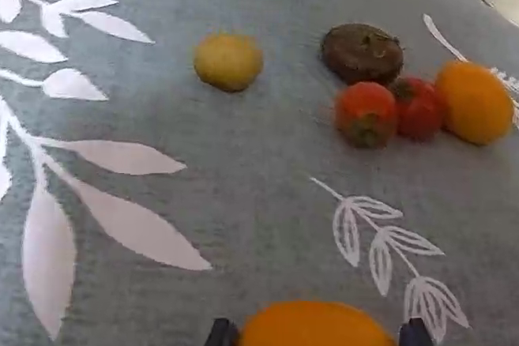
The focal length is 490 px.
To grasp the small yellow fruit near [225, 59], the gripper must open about 29 millimeters.
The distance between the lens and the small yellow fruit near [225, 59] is 192 millimeters.
